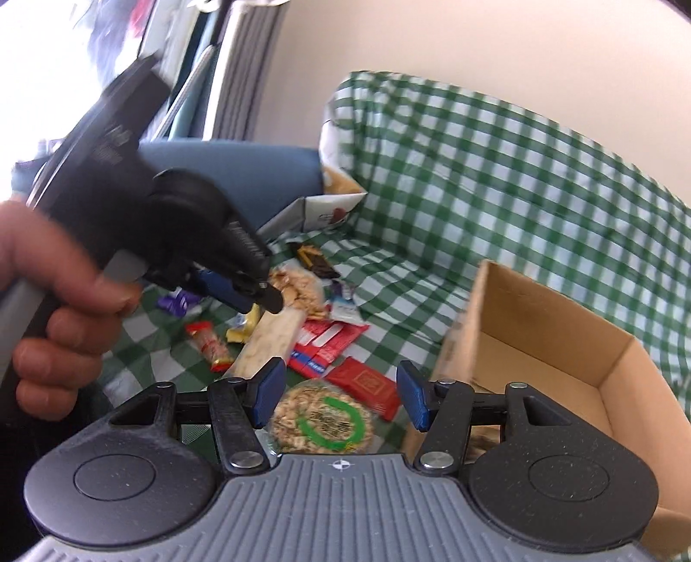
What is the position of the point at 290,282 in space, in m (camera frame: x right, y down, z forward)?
(-0.066, -0.010, 0.413)

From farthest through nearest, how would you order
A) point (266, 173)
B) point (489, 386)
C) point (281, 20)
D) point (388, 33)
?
1. point (281, 20)
2. point (388, 33)
3. point (266, 173)
4. point (489, 386)

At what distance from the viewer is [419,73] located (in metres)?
0.720

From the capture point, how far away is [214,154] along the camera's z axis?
0.441 meters

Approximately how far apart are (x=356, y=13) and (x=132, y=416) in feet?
3.611

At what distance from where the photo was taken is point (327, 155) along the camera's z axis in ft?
2.024

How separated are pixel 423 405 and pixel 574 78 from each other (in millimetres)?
919

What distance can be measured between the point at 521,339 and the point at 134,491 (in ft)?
1.574

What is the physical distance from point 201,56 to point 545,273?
0.973 meters

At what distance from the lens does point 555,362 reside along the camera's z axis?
39.7cm

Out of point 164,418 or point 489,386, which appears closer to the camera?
point 164,418

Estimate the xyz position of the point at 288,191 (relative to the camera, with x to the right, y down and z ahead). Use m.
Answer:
(-0.097, -0.178, 0.557)

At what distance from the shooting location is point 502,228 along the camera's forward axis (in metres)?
0.589

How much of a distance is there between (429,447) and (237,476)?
0.132 ft

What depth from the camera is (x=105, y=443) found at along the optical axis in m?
0.051

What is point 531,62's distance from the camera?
0.568m

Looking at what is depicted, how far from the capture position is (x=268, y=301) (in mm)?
227

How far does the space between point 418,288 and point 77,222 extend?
0.550m

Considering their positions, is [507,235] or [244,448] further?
[507,235]

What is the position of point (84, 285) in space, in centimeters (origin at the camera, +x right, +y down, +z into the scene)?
(-12.5, -0.2, 11.9)

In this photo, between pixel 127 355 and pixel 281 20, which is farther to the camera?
pixel 281 20

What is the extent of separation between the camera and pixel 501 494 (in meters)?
0.043

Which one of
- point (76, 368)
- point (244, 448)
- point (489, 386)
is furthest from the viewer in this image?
point (489, 386)
